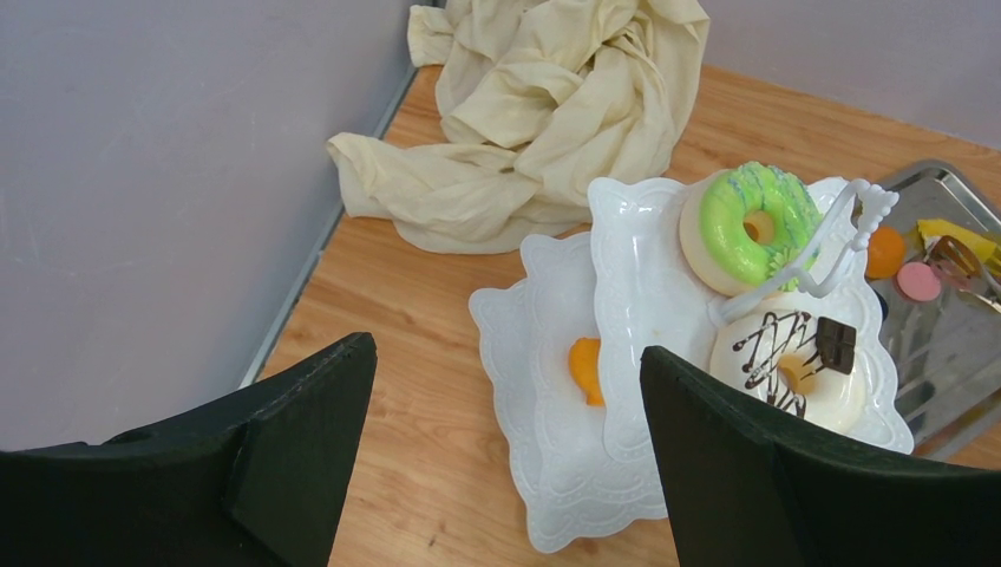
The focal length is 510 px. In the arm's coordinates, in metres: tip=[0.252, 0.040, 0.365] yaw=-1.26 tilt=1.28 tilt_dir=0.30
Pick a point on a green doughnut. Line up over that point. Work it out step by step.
Green doughnut: at (752, 189)
Where the gripper would land: (496, 460)
Error right in the image ≈ 0.118 m
Error up in the image ≈ 0.102 m
Image right, in the arm's axes = (cos(yaw), sin(yaw)) = (cos(-1.26), sin(-1.26)) = (0.306, -0.952)
Image up, in the arm's axes = (-sin(yaw), cos(yaw)) = (0.952, 0.306)
Move = error right · image right + error up · image up = 0.118 · (0.306, -0.952) + 0.102 · (0.952, 0.306) = (0.133, -0.081) m
New position = tip + move = (0.252, 0.040) + (0.133, -0.081) = (0.385, -0.041) m
Length of the move = √(0.133² + (-0.081)²) = 0.156 m
Lined up before the move (within 0.02 m)? 0.156 ≥ 0.02, so no
